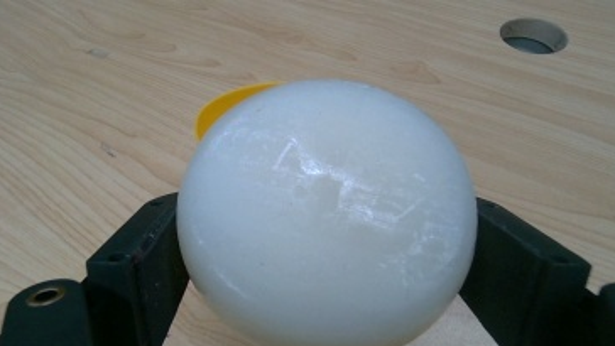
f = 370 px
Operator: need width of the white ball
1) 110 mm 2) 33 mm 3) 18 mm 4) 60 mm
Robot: 4
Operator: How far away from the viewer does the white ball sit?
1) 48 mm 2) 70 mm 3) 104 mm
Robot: 2
